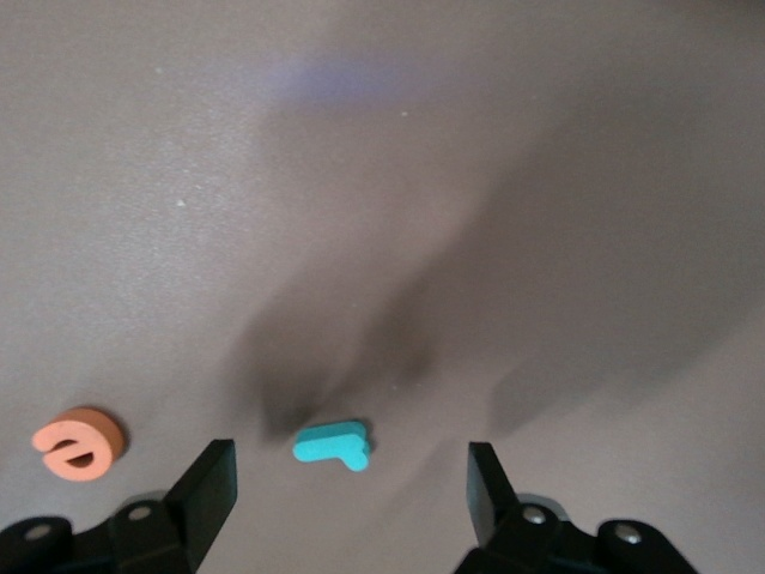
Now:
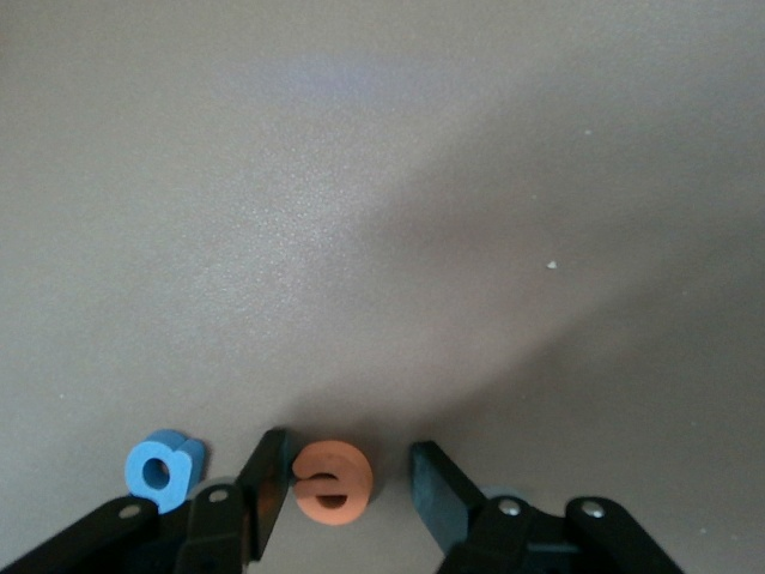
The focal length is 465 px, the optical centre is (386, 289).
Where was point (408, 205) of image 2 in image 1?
[33, 183]
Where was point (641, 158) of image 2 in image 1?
[216, 85]
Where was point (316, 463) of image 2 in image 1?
[54, 434]
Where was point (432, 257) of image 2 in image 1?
[77, 225]
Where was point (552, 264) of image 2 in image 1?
[181, 203]
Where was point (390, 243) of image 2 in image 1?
[34, 223]
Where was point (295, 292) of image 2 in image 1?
out of view
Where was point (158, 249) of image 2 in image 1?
out of view
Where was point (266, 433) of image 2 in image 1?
on the gripper
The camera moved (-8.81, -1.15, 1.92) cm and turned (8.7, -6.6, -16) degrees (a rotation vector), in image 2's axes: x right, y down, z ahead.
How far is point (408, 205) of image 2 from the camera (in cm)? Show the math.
In image 1: (33, 183)
Lens distortion: small
Corrected for the turn = (33, 183) rotated by (-8.7, 6.6, 16) degrees = (149, 183)
Shift in x = 149 - 408 = -259 px
Pixels from centre = 149 - 386 = -237 px
Depth = (focal length * move right - pixels from centre * move ahead) / shift = (465 * (-8.81) - (-237) * 1.92) / (-259) = (-4096.65 - (-455.04)) / (-259) = -3641.61 / (-259) = 14.1 cm
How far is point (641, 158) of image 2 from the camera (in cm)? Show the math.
In image 1: (216, 85)
Lens distortion: small
Corrected for the turn = (216, 85) rotated by (-8.7, 6.6, 16) degrees = (329, 140)
Shift in x = 329 - 641 = -312 px
Pixels from centre = 329 - 386 = -57 px
Depth = (focal length * move right - pixels from centre * move ahead) / shift = (465 * (-8.81) - (-57) * 1.92) / (-312) = (-4096.65 - (-109.44)) / (-312) = -3987.21 / (-312) = 12.8 cm
